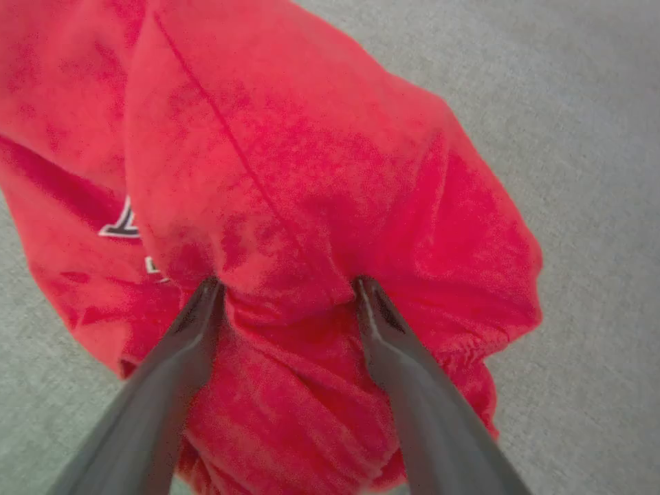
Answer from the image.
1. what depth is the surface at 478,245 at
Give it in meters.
0.109
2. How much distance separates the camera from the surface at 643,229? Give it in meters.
0.171
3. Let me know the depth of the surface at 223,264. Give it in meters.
0.089
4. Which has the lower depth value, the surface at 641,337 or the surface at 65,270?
surface at 65,270
